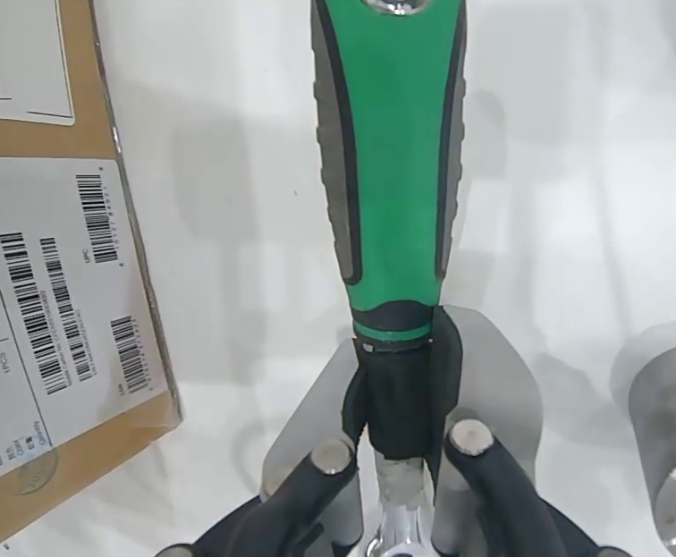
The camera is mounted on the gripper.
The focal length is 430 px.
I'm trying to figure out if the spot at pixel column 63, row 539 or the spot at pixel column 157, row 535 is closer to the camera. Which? The spot at pixel column 157, row 535 is closer.
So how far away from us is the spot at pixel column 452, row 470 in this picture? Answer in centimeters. 7.8 cm.
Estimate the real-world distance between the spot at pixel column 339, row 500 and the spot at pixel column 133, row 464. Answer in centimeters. It comes to 22.9 cm.
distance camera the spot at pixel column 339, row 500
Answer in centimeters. Roughly 8.1 cm from the viewpoint.
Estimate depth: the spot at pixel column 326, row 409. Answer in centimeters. 10.2 cm or so.
